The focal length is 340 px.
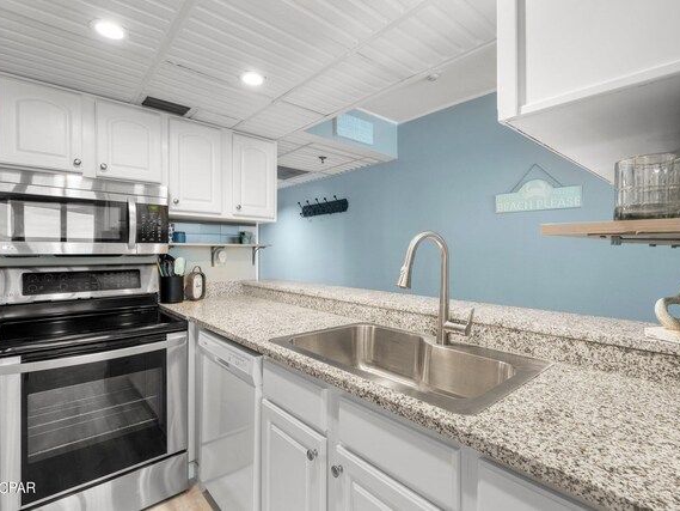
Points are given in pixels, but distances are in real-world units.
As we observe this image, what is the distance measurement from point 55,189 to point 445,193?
283 centimetres

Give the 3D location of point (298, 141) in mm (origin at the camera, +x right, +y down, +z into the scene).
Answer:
(-368, -987, 2963)

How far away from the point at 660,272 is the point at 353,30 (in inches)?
89.2

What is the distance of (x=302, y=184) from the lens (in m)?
4.89

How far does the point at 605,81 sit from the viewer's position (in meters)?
0.54

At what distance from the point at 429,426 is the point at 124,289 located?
205 cm

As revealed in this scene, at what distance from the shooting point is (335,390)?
39.7 inches

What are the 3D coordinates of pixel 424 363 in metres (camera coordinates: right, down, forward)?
(0.33, 0.42, 1.34)

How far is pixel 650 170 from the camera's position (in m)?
0.60

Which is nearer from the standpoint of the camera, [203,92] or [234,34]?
[234,34]

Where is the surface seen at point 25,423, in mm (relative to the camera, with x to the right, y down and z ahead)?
(-1291, 686, 1371)

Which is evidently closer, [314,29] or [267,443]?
[267,443]

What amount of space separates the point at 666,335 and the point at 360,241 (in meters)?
3.12

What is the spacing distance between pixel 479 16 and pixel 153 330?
209cm

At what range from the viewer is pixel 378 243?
3.76 meters

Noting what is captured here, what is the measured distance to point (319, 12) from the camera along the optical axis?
1.39m

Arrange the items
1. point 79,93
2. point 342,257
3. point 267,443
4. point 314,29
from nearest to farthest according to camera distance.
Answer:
point 267,443 < point 314,29 < point 79,93 < point 342,257

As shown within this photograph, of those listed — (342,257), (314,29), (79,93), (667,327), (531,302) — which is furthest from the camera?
(342,257)

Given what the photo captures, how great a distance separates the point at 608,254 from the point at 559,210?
43 cm

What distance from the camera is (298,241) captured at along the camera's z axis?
16.3 ft

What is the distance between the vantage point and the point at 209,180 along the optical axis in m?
2.40

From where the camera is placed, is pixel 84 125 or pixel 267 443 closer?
pixel 267 443

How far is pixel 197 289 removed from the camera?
2.40 m
